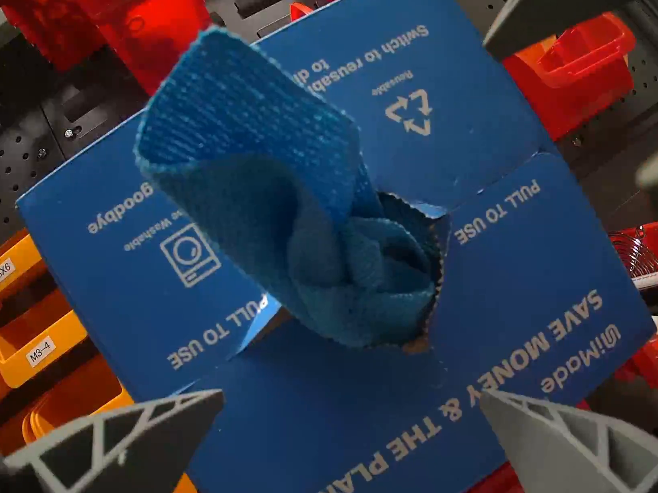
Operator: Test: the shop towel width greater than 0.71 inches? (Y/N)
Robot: Y
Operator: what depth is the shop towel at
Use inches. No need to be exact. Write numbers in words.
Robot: four inches
